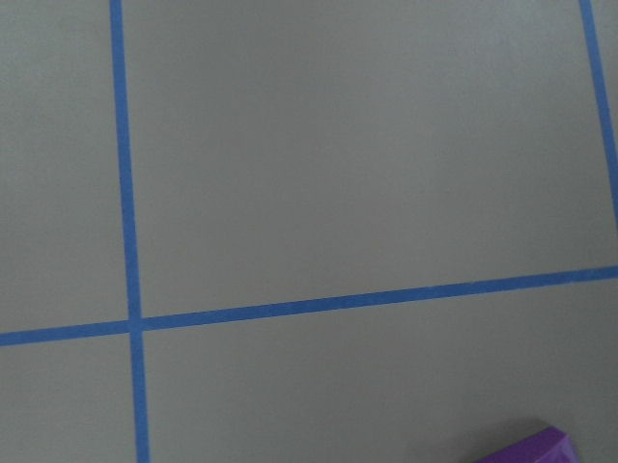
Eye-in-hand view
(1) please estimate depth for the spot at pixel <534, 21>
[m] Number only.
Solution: 0.383
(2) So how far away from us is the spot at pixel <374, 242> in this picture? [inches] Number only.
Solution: 14.2
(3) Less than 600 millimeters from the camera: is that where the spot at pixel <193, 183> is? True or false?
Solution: True.
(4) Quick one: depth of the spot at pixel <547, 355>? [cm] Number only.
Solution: 35.9
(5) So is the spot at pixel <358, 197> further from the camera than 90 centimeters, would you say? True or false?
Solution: False.
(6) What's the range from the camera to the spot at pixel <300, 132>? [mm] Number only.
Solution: 367
